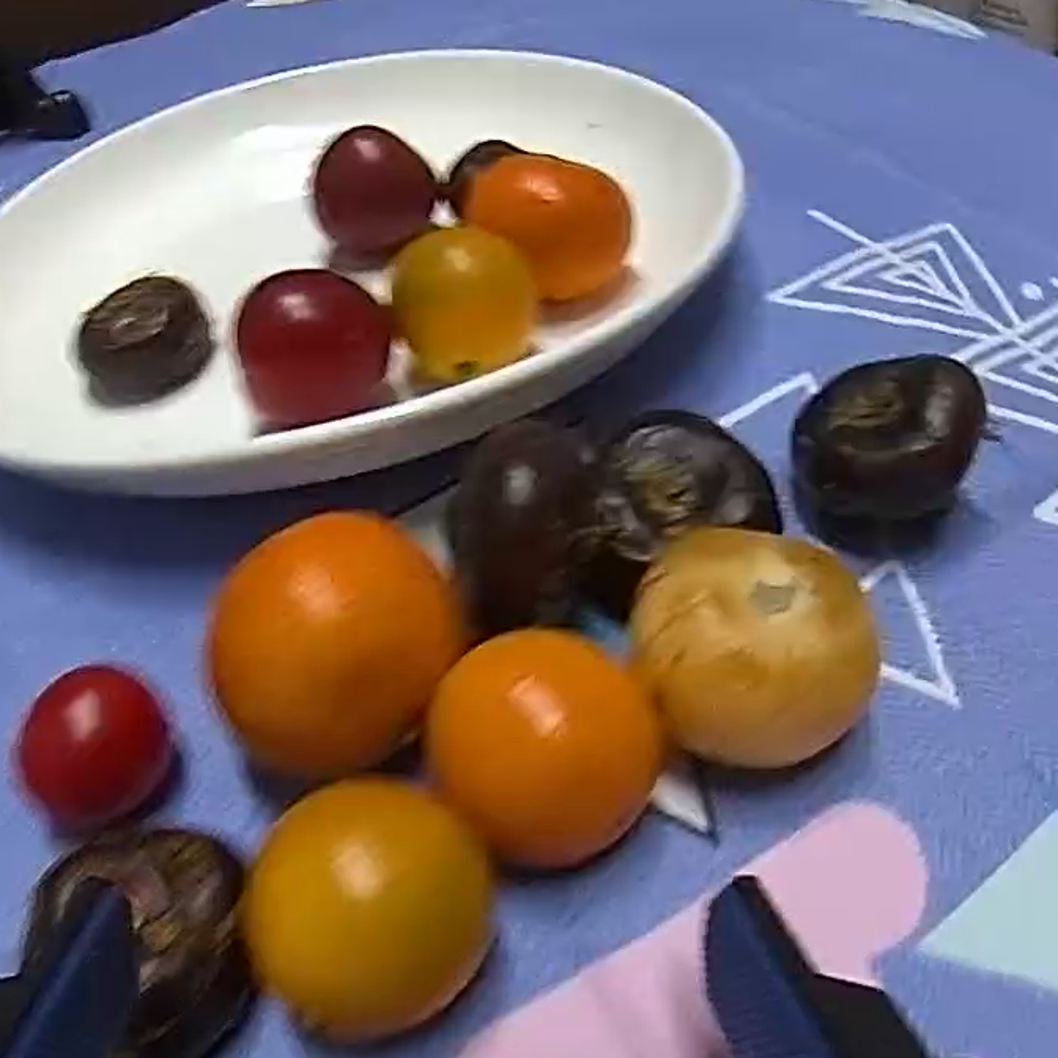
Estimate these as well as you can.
**which direction does the dark fruit seen at (x=178, y=965) have to move sideways to be centered in the pic?**
right

**Work out the camera-relative left/right, up/down and forward/back move that takes the dark fruit seen at (x=178, y=965) to the spot where the yellow-orange fruit seen at (x=366, y=902) is. In cm, please. Count right and down and forward as positive.**
[2.9, -1.3, -0.9]

**Which way, left or right, should the white plate seen at (x=178, y=194) be dragged across the image to reach the yellow-orange fruit seen at (x=366, y=902)?**
right

